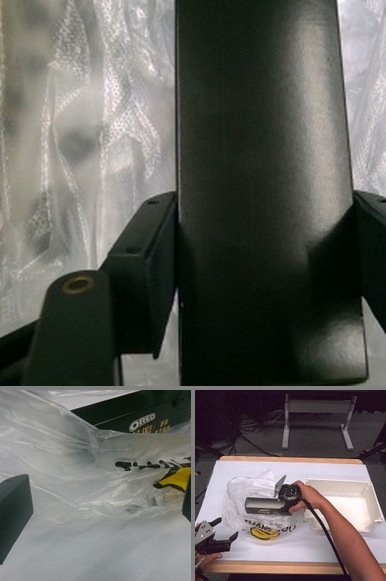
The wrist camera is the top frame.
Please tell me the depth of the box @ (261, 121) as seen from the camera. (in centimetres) I'd estimate 9.2 cm.
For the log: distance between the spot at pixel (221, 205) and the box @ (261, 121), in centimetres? 2.5 cm
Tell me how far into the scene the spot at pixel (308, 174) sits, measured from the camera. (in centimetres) It's about 8.9 cm away.
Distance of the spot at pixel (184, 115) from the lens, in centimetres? Roughly 9.5 cm from the viewpoint.
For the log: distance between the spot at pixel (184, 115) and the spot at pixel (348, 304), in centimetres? They're about 6.4 cm apart.
